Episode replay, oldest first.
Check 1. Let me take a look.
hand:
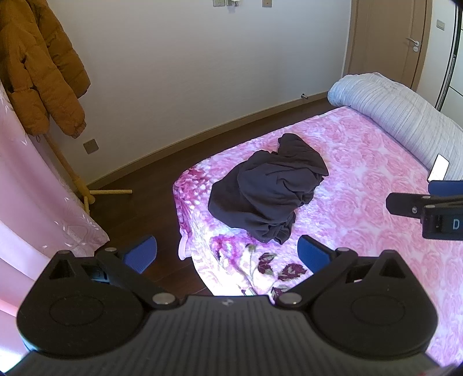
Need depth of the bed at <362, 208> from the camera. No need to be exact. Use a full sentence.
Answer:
In camera coordinates, the bed at <362, 208> has a depth of 570 mm.
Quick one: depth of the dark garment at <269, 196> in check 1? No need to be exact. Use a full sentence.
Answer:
The dark garment at <269, 196> in check 1 has a depth from the camera of 524 mm.
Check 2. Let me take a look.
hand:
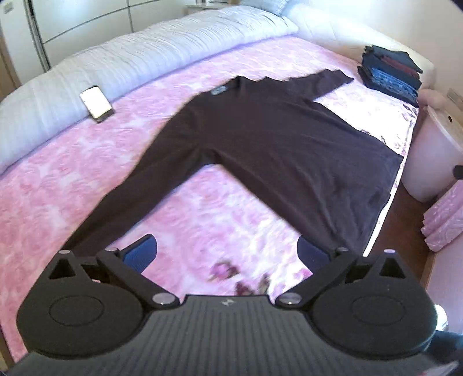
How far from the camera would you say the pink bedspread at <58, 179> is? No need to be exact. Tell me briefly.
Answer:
The depth of the pink bedspread at <58, 179> is 534 mm.
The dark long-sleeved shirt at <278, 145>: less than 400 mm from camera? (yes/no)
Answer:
No.
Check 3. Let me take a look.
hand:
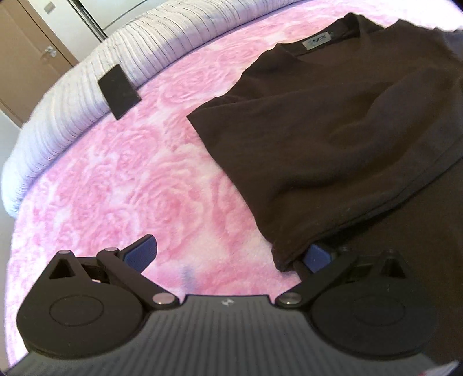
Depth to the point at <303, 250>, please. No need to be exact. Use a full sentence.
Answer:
The point at <303, 250> lies at roughly 116 mm from the camera.
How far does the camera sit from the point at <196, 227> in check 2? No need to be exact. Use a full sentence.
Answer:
The z-distance from the camera to the point at <196, 227> in check 2 is 433 mm.
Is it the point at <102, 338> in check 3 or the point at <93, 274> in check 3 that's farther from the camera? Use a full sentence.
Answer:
Of the point at <102, 338> in check 3 and the point at <93, 274> in check 3, the more distant from the viewpoint is the point at <93, 274> in check 3.
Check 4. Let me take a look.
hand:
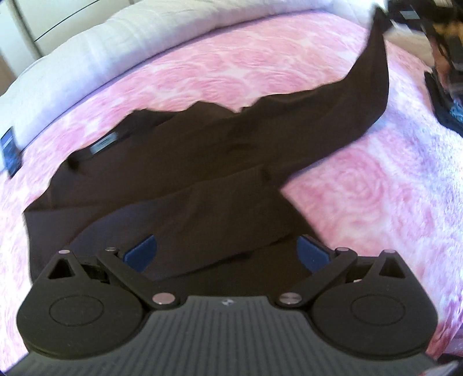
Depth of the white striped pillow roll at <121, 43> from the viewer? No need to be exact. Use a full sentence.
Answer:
The white striped pillow roll at <121, 43> appears at a camera distance of 461 mm.
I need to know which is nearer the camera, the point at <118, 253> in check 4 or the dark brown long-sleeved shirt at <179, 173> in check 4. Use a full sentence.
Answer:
For the point at <118, 253> in check 4 versus the dark brown long-sleeved shirt at <179, 173> in check 4, closer to the camera is the point at <118, 253> in check 4.
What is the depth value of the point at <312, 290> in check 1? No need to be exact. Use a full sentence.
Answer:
The picture puts the point at <312, 290> in check 1 at a depth of 66 mm.
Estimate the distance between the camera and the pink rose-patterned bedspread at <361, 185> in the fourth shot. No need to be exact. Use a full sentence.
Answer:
The camera sees the pink rose-patterned bedspread at <361, 185> in the fourth shot at a depth of 254 mm.
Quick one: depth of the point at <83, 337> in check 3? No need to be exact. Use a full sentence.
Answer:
The camera sees the point at <83, 337> in check 3 at a depth of 36 mm.
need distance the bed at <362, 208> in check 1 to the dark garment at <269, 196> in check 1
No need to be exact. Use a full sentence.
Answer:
Measured point to point, the bed at <362, 208> in check 1 and the dark garment at <269, 196> in check 1 are 310 mm apart.
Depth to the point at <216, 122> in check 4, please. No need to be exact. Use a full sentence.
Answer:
Measured from the camera, the point at <216, 122> in check 4 is 319 mm away.
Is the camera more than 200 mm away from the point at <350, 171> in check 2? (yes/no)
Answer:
Yes.
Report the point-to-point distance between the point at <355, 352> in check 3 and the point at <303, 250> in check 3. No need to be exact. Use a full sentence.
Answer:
The vector from the point at <355, 352> in check 3 to the point at <303, 250> in check 3 has a length of 83 mm.
